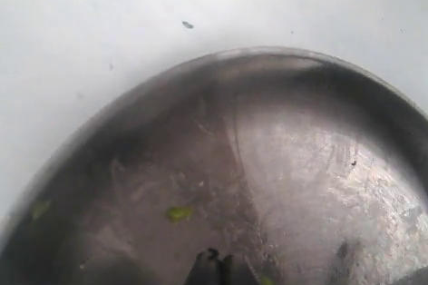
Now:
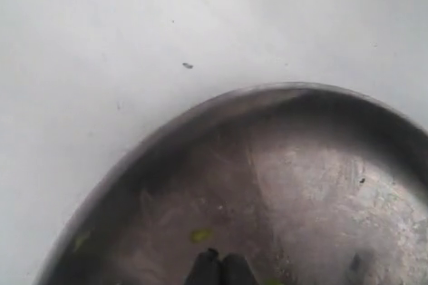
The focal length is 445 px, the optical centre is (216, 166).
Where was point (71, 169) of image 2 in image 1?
[50, 129]
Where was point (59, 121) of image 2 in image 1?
[38, 73]
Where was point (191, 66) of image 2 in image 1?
[192, 26]
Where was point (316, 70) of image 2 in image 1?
[321, 42]
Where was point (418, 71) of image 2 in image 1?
[423, 53]
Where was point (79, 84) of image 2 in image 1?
[63, 33]
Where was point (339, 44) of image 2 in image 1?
[346, 18]
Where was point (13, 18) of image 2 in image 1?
out of view
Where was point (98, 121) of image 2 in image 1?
[84, 77]
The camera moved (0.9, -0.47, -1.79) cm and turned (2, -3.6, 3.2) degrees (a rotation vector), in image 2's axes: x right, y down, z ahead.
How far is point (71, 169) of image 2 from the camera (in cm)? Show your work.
Same point in image 1: (50, 129)
Lens distortion: small
With the camera's turn undone = (50, 129) rotated by (-2, 3.6, -3.2) degrees = (80, 154)
Shift in y = 154 - 169 = -15 px
Pixels from centre = 154 - 166 = -12 px
Depth = (focal length * move down - pixels from centre * move ahead) / shift = (445 * (-0.47) - (-12) * (-1.79)) / (-15) = (-209.15 - 21.48) / (-15) = -230.63 / (-15) = 15.4 cm
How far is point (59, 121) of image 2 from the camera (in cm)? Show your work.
Same point in image 1: (38, 73)
Lens distortion: small
With the camera's turn undone = (38, 73) rotated by (-2, 3.6, -3.2) degrees = (66, 100)
Shift in y = 100 - 121 = -21 px
Pixels from centre = 100 - 166 = -66 px
Depth = (focal length * move down - pixels from centre * move ahead) / shift = (445 * (-0.47) - (-66) * (-1.79)) / (-21) = (-209.15 - 118.14) / (-21) = -327.29 / (-21) = 15.6 cm
